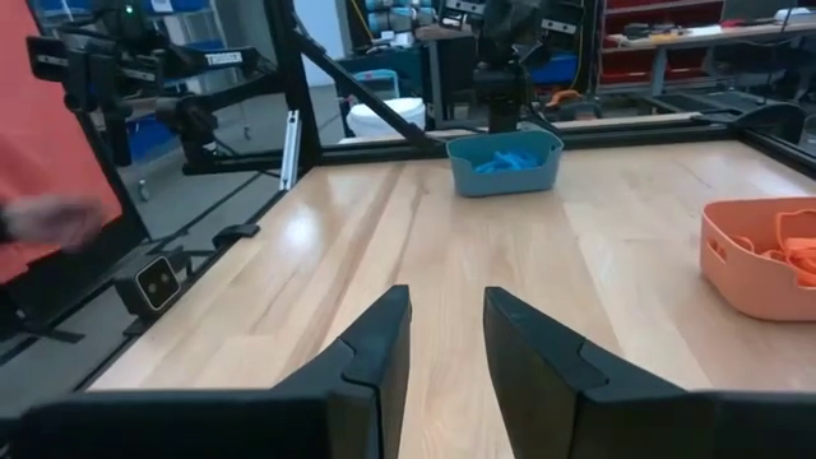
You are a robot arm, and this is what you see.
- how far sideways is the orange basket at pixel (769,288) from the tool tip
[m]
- About 0.245 m right.
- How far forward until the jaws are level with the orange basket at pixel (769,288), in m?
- 0.165 m more.
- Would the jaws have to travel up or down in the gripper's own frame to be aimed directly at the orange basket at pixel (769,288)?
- Go down.
